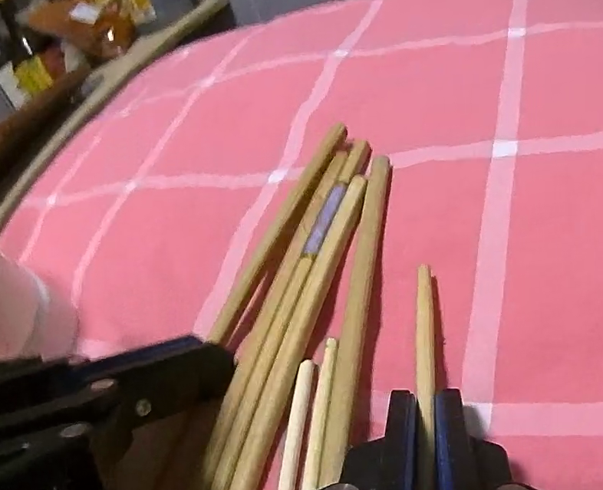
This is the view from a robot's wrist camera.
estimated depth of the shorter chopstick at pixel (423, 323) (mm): 134
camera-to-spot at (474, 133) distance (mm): 182
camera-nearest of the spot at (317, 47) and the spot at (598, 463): spot at (598, 463)
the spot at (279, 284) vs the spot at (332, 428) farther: spot at (279, 284)
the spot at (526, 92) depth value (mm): 185
